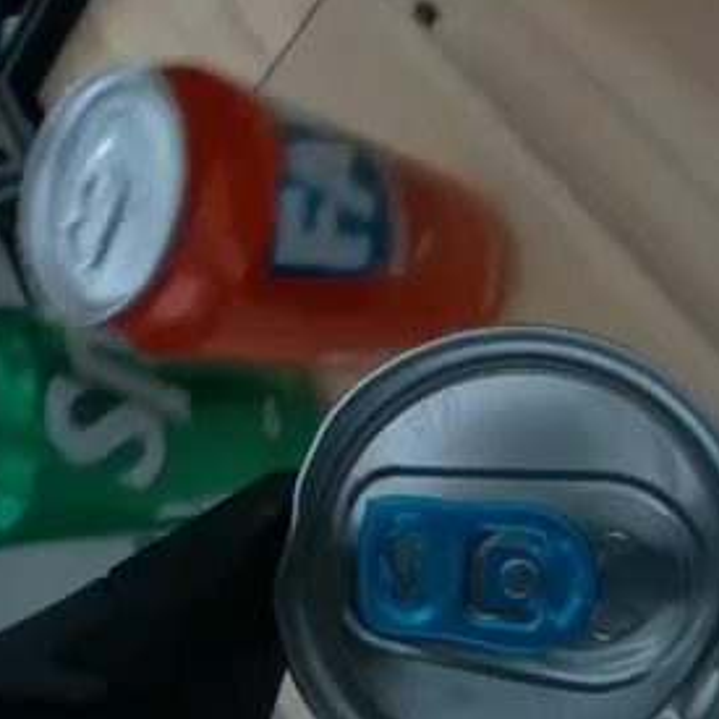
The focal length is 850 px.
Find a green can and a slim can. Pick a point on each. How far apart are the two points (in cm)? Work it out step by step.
Green can: pixel (43, 437), depth ≈ 20.4 cm
Slim can: pixel (236, 236), depth ≈ 16.7 cm
Offset across the image ≈ 7.1 cm
Depth offset = 20.4 - 16.7 = 3.7 cm
Total distance = √(offset across the image² + depth offset²) = √(7.1² + 3.7²) = 8.0 cm
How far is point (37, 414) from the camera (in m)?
0.203
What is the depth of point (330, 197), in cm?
18.6
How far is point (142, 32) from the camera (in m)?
0.447
